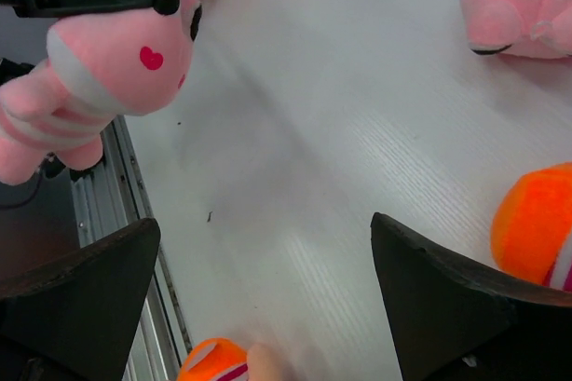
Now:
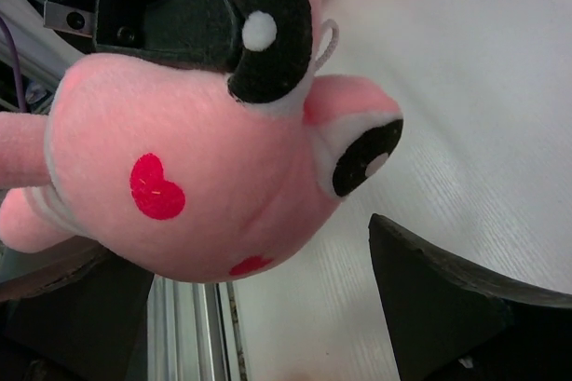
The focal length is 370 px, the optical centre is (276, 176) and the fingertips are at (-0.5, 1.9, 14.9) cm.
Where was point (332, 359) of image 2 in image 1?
[260, 311]
